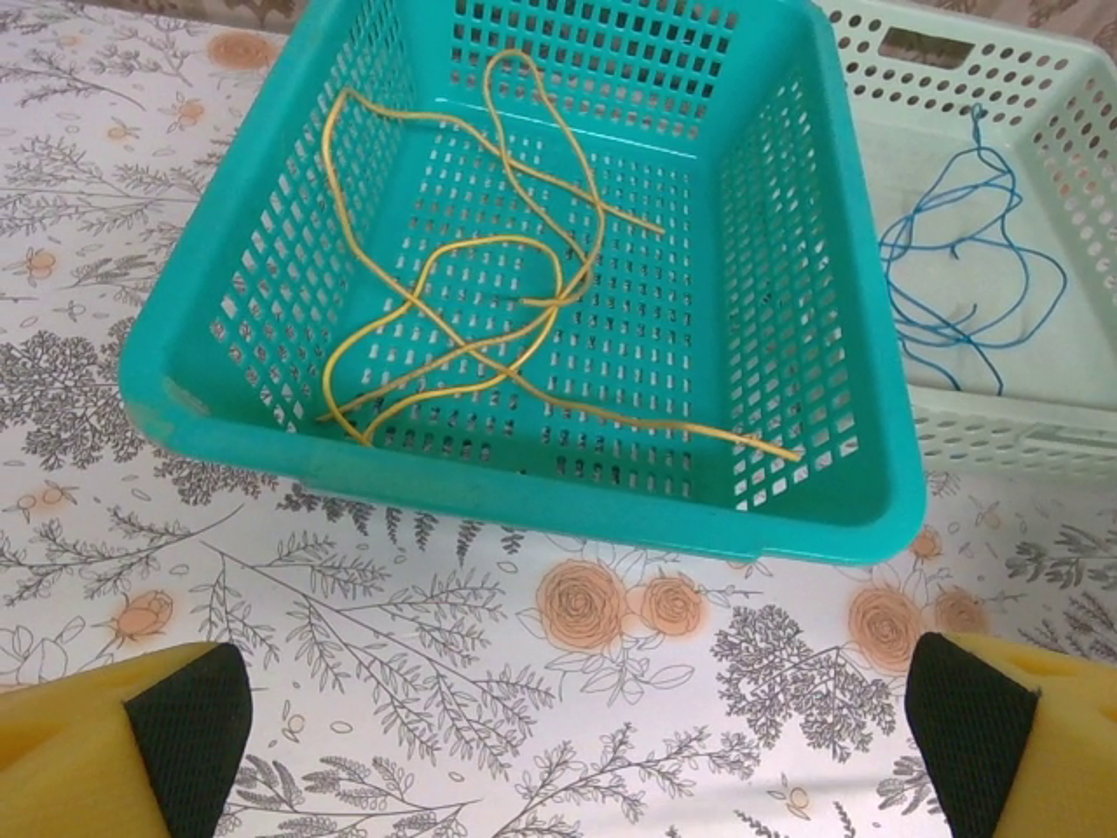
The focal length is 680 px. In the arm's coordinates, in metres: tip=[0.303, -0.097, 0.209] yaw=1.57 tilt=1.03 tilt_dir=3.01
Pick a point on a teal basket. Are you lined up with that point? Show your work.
Teal basket: pixel (742, 318)
Going straight down, the gripper lands at: (470, 784)
Gap right in the image ≈ 0.127 m
Gap up in the image ≈ 0.216 m
Image right, in the arm's axes = (cos(yaw), sin(yaw)) = (cos(1.57), sin(1.57)) = (0.001, 1.000)
Image up, in the arm's axes = (-sin(yaw), cos(yaw)) = (-1.000, 0.001)
Move = gap right × image right + gap up × image up = 0.127 × (0.001, 1.000) + 0.216 × (-1.000, 0.001) = (-0.216, 0.127) m
Target = tip + move = (0.303, -0.097) + (-0.216, 0.127) = (0.087, 0.030) m
Length of the move = √((-0.216)² + 0.127²) = 0.251 m
Lined up (within 0.02 m)? 0.251 ≥ 0.02, so no
